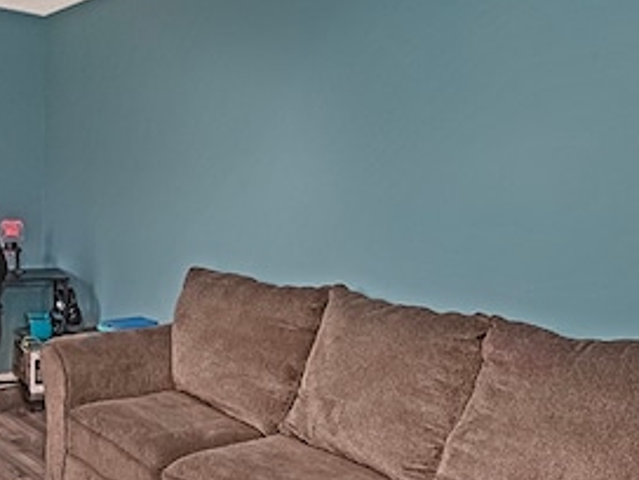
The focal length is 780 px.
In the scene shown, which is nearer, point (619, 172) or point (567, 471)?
point (567, 471)

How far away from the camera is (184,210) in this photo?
3.91 m

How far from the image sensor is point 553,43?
2.59 metres

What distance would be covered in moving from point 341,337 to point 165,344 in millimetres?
936

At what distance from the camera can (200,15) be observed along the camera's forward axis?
3.80m

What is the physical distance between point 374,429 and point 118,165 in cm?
254

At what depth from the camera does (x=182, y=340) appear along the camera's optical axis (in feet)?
10.5

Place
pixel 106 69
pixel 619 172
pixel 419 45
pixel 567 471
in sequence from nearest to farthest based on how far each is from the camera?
pixel 567 471 < pixel 619 172 < pixel 419 45 < pixel 106 69

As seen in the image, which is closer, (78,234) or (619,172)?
(619,172)

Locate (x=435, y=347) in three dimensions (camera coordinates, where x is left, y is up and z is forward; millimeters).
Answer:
(-335, -328, 2464)

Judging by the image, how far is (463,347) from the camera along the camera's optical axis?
244 centimetres

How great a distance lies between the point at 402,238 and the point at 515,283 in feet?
1.52

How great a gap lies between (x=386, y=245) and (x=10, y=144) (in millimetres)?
2907

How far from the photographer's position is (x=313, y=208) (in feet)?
10.7

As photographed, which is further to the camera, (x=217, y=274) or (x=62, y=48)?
(x=62, y=48)

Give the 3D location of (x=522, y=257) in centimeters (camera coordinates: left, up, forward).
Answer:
(-62, -6, 265)

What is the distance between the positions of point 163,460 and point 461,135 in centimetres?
148

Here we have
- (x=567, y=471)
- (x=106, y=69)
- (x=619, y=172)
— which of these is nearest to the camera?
(x=567, y=471)

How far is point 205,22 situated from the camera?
3.78 m

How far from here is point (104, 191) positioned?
446cm

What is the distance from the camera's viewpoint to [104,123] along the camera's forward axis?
175 inches

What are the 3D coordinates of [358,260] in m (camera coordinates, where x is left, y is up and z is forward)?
(-0.13, -0.08, 3.12)

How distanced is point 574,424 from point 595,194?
2.45 ft
